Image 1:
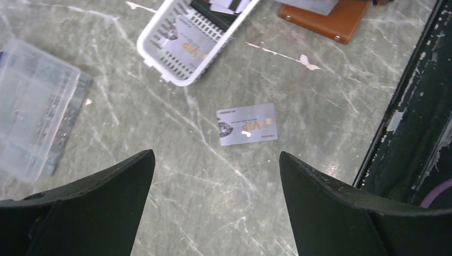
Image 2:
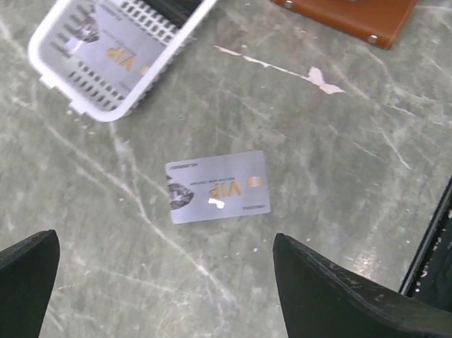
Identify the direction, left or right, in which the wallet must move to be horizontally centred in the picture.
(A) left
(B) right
(A)
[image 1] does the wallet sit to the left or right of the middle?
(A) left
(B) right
(B)
